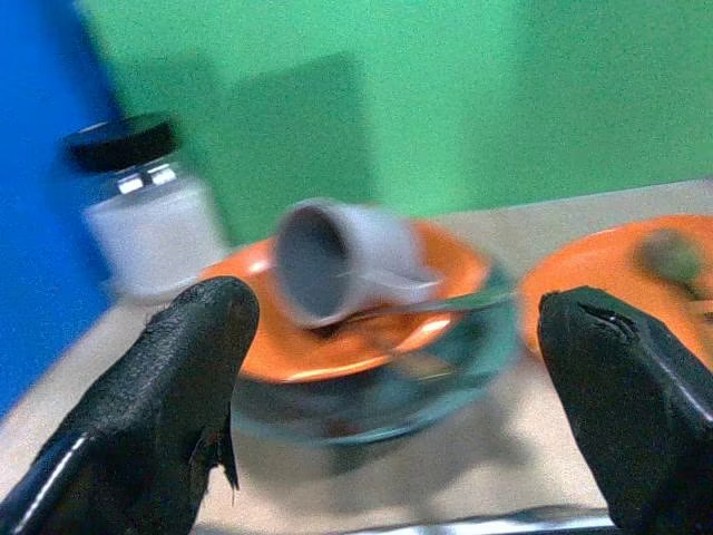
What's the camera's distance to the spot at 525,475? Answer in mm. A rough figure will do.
roughly 236 mm

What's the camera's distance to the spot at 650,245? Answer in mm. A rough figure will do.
roughly 352 mm

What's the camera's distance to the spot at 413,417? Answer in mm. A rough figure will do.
roughly 242 mm

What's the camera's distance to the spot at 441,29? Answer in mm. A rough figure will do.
roughly 393 mm

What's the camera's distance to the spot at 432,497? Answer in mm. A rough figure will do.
roughly 235 mm

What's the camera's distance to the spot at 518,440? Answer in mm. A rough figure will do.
roughly 252 mm

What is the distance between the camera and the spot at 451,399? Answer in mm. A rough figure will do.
roughly 246 mm

